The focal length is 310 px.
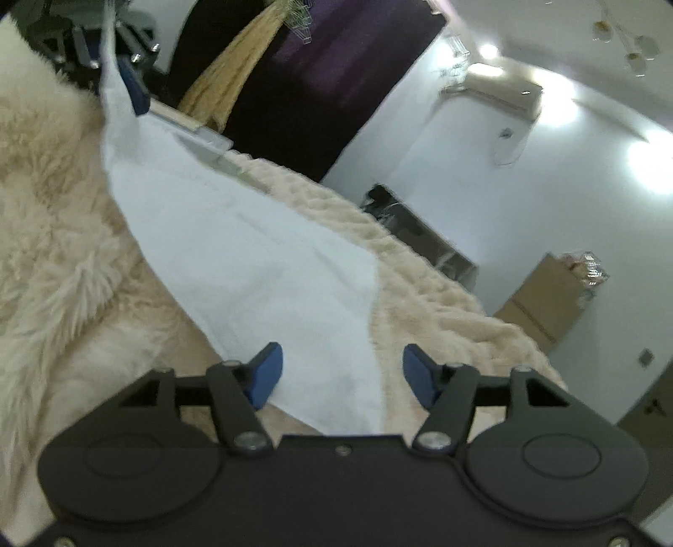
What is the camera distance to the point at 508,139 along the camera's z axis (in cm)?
238.5

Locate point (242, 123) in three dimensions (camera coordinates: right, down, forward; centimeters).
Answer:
(-76.1, -119.3, 205.2)

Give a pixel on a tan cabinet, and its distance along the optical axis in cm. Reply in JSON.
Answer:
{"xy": [547, 294], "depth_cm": 152.7}

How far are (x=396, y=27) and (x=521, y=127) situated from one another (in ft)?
4.834

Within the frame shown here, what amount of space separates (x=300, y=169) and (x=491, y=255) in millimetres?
1767

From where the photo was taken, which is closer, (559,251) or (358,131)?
(559,251)

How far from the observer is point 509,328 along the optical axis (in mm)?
813

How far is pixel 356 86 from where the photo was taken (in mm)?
2353

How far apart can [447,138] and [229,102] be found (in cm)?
222.7

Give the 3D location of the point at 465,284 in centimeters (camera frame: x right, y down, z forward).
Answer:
(95.9, 1.4, 236.2)

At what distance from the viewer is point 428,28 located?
224.3 centimetres

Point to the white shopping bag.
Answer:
[253, 252]

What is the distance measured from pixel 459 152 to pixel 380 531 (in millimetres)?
3190

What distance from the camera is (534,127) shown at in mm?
2214

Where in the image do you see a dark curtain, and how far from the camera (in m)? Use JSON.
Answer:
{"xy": [315, 75], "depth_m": 2.110}

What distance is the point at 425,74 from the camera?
8.961 feet

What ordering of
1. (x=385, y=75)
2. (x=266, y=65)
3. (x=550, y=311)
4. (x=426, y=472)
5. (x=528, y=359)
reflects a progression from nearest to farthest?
(x=426, y=472) < (x=528, y=359) < (x=550, y=311) < (x=266, y=65) < (x=385, y=75)

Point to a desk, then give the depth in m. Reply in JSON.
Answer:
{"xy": [412, 231], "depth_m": 2.301}

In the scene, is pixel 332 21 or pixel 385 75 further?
pixel 385 75

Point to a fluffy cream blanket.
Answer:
(63, 252)

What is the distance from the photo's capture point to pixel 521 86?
2.209 metres

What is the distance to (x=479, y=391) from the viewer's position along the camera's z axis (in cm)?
8.1
